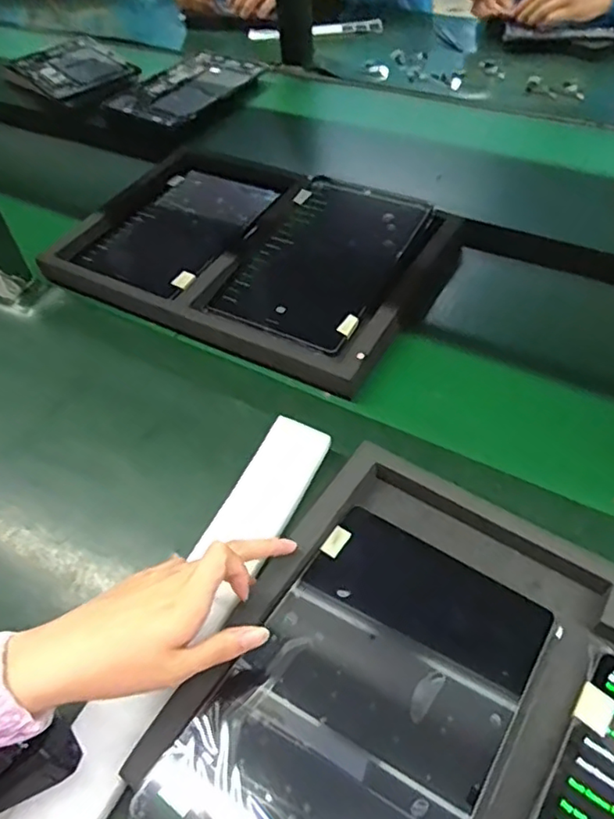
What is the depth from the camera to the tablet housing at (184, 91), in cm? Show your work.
Edges: (104, 107), (264, 67)
Physical span across the line of sight ~ 28.8 cm
Apparent span = sqrt((264 - 104)**2 + (107 - 67)**2) = 165 px
Focal length ~ 600 px
Depth = focal length * physical span / apparent span = 600 * 28.8 / 165 = 104.7 cm
